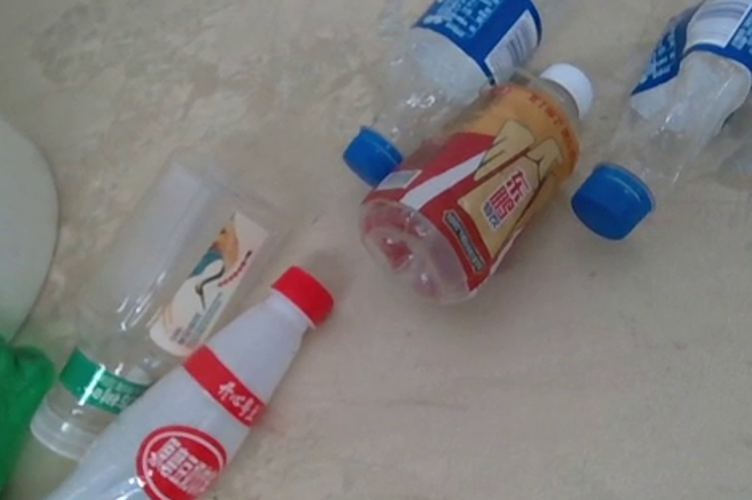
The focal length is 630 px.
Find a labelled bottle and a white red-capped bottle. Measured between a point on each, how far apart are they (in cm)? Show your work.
Labelled bottle: at (448, 213), depth: about 25.4 cm
White red-capped bottle: at (149, 468), depth: about 27.6 cm
Offset across the image: about 16.8 cm
Depth offset = 27.6 - 25.4 = 2.2 cm
Distance = sqrt(offset across the image^2 + depth offset^2) = sqrt(16.8^2 + 2.2^2) = 16.9 cm
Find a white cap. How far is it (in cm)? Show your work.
Position in the image: (566, 76)
Opposite edges: (553, 66), (590, 104)
Size in the image = sqrt((590 - 553)^2 + (104 - 66)^2) = 53 px
Actual size: about 2.6 cm
Distance = focal length * actual size / size in the image = 630 * 2.6 / 53 = 30.9 cm
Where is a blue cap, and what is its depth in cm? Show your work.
Position in the image: (613, 201)
Opposite edges: (587, 226), (637, 176)
Size in the image = sqrt((637 - 587)^2 + (226 - 176)^2) = 71 px
Actual size: about 2.9 cm
Distance = focal length * actual size / size in the image = 630 * 2.9 / 71 = 25.7 cm
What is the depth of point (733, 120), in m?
0.305
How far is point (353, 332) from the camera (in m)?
0.324
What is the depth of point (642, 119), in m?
0.293
